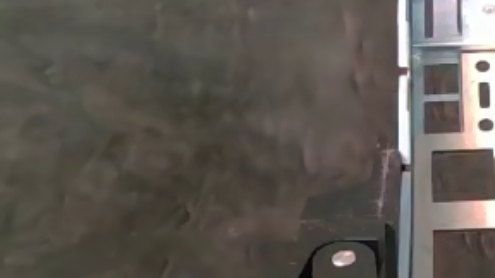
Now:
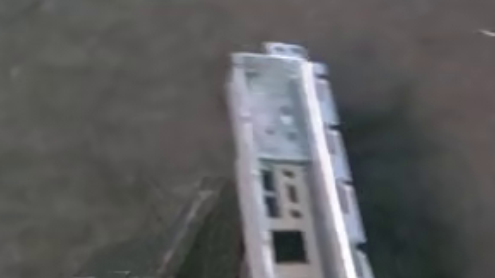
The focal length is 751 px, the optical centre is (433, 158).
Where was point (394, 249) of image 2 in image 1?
out of view
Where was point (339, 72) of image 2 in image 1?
hidden
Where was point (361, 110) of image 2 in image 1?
out of view
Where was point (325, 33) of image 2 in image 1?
out of view
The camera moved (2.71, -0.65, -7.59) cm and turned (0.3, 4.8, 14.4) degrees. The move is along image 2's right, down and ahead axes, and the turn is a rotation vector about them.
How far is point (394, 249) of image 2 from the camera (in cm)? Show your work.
Match in image 1: out of view, so can't triangulate
Depth ≈ 28.6 cm
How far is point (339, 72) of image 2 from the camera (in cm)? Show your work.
Match in image 1: hidden, so can't triangulate
Depth ≈ 31.9 cm
